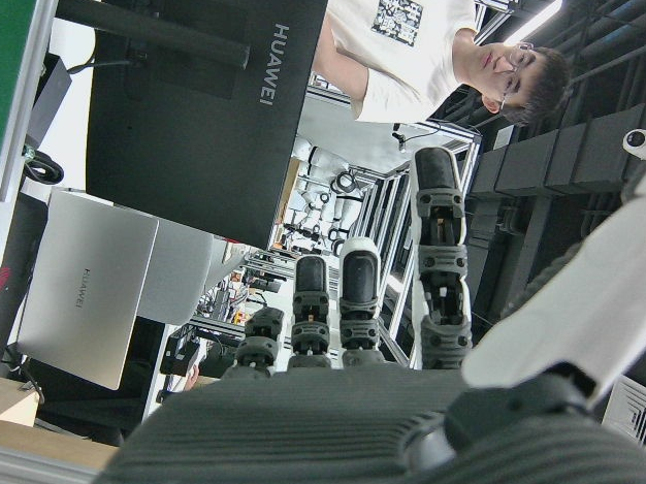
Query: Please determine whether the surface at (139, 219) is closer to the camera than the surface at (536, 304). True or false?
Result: false
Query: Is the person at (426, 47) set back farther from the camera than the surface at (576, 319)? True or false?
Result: true
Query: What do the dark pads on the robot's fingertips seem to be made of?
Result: They seem to be made of rubber or a similar soft material.
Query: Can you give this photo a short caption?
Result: A robot hand reaches out in a workshop while a person in glasses stands nearby.
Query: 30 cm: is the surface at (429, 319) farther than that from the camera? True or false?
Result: false
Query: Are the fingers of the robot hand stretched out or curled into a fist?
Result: The fingers are stretched out.
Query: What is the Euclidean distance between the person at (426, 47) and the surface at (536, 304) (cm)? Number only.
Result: 132.6
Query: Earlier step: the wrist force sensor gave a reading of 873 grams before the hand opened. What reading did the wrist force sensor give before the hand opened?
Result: The wrist force sensor read 873 grams.
